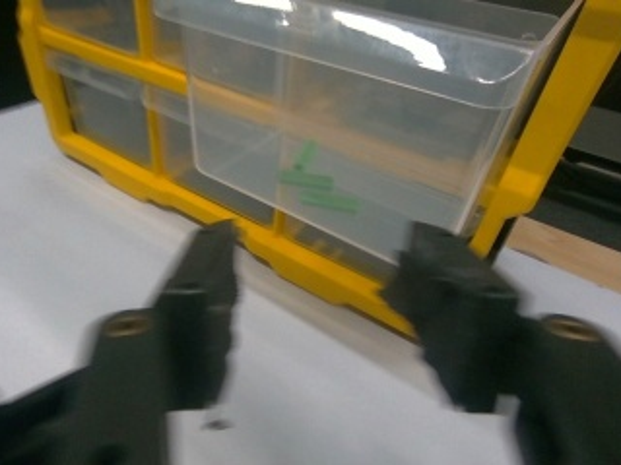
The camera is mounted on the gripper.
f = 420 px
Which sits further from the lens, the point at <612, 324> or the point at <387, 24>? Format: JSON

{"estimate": "point at <612, 324>"}

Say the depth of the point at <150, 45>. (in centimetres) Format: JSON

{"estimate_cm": 27.9}

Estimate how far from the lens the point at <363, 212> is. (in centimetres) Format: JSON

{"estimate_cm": 15.7}

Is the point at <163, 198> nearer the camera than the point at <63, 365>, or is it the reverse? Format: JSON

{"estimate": "point at <63, 365>"}

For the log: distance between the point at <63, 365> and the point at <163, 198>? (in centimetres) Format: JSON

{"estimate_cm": 15.1}

